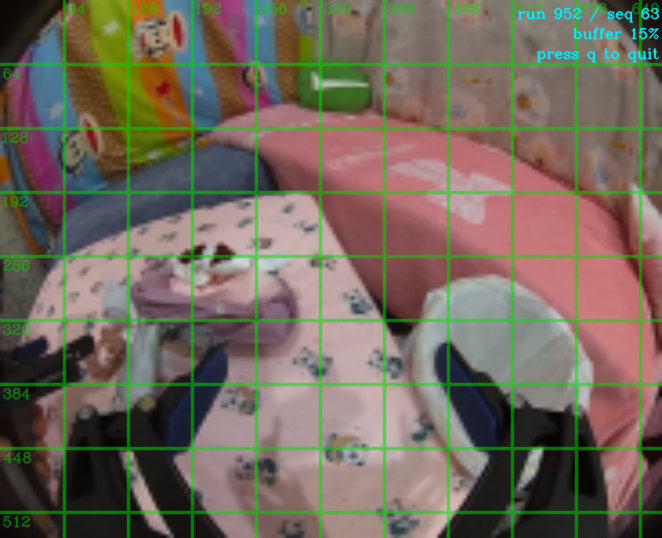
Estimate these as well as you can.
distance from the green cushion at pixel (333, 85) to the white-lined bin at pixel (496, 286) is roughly one hundred nine centimetres
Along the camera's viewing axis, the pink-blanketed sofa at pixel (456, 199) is thirty-eight centimetres out.
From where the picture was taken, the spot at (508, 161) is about sixty-two centimetres away.
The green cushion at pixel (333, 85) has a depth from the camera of ninety-one centimetres.
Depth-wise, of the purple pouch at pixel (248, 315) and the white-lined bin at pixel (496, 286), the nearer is the purple pouch.
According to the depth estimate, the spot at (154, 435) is five centimetres from the camera.
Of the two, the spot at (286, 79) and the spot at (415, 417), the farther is the spot at (286, 79).
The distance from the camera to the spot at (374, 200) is forty-two centimetres.
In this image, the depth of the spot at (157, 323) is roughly eighteen centimetres.
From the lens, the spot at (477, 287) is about twenty-nine centimetres away.
